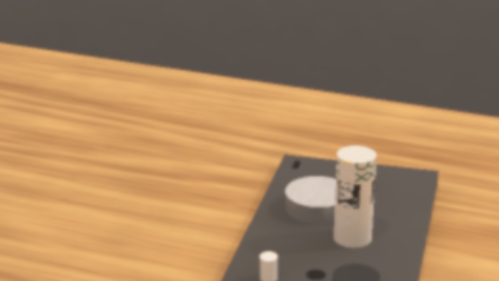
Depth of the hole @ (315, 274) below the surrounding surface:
0.2 inches
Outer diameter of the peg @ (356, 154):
0.8 inches
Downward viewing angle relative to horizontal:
25°
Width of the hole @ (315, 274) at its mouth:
0.4 inches
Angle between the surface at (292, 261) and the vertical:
90°
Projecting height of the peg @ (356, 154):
1.9 inches
